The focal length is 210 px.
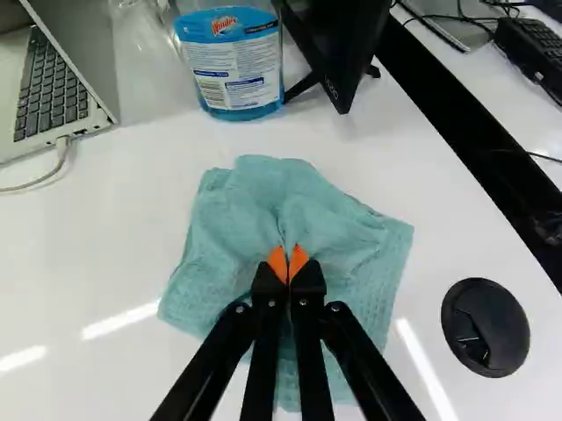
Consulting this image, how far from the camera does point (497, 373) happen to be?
7.18 inches

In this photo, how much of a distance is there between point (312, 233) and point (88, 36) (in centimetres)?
37.0

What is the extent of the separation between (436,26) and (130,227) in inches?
21.22

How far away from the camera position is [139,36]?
0.346 m

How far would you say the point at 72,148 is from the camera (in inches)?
10.42

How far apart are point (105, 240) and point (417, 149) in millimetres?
381

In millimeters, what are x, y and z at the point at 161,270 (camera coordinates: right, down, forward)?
(-130, 53, 214)

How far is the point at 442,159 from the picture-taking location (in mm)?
262

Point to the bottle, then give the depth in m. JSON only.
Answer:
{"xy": [233, 75], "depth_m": 0.221}

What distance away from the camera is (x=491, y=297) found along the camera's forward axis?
20.4 centimetres

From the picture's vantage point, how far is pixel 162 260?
0.715 feet

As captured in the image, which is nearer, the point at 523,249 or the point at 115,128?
the point at 523,249

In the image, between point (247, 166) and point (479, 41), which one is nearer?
point (247, 166)

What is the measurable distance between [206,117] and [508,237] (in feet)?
1.290

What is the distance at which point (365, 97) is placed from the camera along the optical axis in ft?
0.974

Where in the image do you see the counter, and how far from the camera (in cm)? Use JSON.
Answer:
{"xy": [97, 237], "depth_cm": 22.5}

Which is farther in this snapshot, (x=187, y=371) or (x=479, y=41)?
(x=479, y=41)

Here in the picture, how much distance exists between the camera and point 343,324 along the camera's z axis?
114 millimetres

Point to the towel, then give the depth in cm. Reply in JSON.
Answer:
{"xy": [246, 205], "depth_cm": 21.1}

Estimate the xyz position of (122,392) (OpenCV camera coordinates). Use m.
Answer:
(-0.144, 0.152, 0.177)
